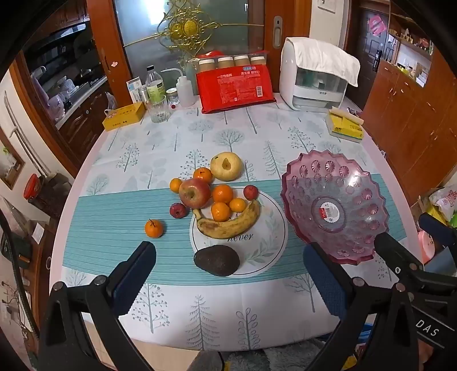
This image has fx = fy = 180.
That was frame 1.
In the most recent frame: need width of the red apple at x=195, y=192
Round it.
0.07 m
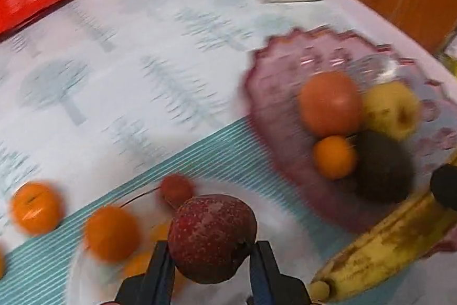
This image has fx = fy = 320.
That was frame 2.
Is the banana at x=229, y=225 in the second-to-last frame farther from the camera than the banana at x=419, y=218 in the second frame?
yes
